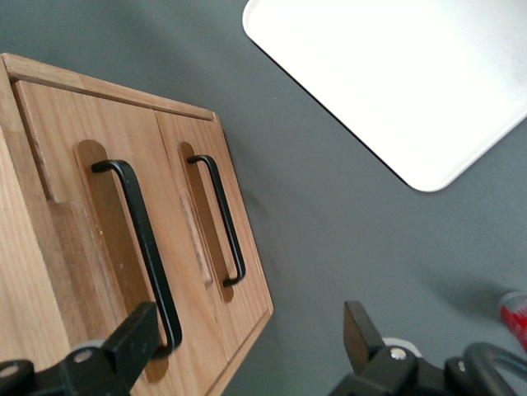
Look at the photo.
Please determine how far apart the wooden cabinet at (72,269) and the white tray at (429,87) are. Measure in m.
0.445 meters.
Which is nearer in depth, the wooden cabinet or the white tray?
The wooden cabinet.
